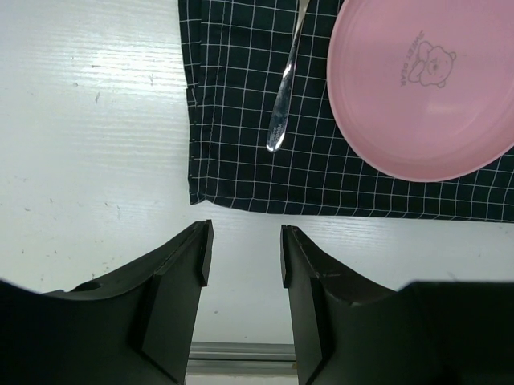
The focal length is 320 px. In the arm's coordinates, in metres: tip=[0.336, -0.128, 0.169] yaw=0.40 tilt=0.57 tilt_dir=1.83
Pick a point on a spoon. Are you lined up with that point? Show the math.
Spoon: pixel (281, 110)
Going straight down, the gripper lands at: (237, 162)
Error right in the image ≈ 0.039 m
Error up in the image ≈ 0.046 m
Image right, in the arm's axes = (cos(yaw), sin(yaw)) = (cos(0.40), sin(0.40)) = (0.921, 0.389)
Image up, in the arm's axes = (-sin(yaw), cos(yaw)) = (-0.389, 0.921)
Move = error right * image right + error up * image up = 0.039 * (0.921, 0.389) + 0.046 * (-0.389, 0.921) = (0.018, 0.058) m
Target = tip + move = (0.336, -0.128) + (0.018, 0.058) = (0.354, -0.070) m
Length of the move = sqrt(0.018^2 + 0.058^2) = 0.061 m
Lined up (within 0.02 m)? 0.061 >= 0.02, so no
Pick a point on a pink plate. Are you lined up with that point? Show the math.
Pink plate: pixel (420, 71)
Going straight down, the gripper lands at: (237, 162)
Error right in the image ≈ 0.159 m
Error up in the image ≈ 0.079 m
Image right, in the arm's axes = (cos(yaw), sin(yaw)) = (cos(0.40), sin(0.40)) = (0.921, 0.389)
Image up, in the arm's axes = (-sin(yaw), cos(yaw)) = (-0.389, 0.921)
Move = error right * image right + error up * image up = 0.159 * (0.921, 0.389) + 0.079 * (-0.389, 0.921) = (0.116, 0.135) m
Target = tip + move = (0.336, -0.128) + (0.116, 0.135) = (0.452, 0.007) m
Length of the move = sqrt(0.116^2 + 0.135^2) = 0.178 m
Lined up (within 0.02 m)? 0.178 >= 0.02, so no
